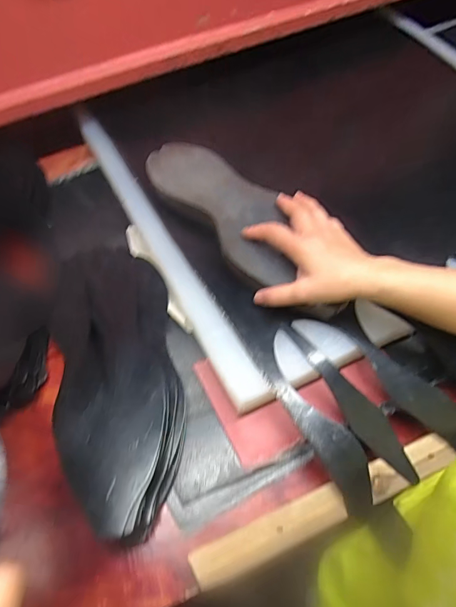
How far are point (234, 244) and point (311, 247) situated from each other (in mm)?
88

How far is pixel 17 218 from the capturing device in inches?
24.24

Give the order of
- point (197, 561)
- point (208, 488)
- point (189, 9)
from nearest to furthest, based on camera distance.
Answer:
1. point (197, 561)
2. point (208, 488)
3. point (189, 9)

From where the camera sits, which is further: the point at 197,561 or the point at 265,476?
the point at 265,476

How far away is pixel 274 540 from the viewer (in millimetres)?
331

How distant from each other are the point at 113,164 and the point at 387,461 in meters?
0.520

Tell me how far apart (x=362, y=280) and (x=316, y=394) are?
126mm

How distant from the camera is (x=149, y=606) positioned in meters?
0.318

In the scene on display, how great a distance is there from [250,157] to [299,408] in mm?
506

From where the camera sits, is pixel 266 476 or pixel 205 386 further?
pixel 205 386

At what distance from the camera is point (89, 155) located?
65.5cm

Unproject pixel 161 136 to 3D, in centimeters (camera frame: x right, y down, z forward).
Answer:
(-11.3, -26.7, 68.9)

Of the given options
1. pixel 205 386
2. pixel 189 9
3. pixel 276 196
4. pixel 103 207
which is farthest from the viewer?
pixel 189 9

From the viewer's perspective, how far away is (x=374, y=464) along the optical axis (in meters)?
0.376

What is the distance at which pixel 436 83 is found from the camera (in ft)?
2.376

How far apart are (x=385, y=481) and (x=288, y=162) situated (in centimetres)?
56.2

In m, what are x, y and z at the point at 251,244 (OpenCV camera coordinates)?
(0.024, -0.061, 0.452)

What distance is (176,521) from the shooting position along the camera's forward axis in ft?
1.174

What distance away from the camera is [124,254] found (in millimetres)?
500

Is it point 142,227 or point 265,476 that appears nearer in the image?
point 265,476

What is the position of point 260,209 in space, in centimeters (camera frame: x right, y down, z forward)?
(3.6, -10.7, 49.5)

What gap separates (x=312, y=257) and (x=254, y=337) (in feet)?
0.326

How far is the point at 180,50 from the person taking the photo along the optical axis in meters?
0.613
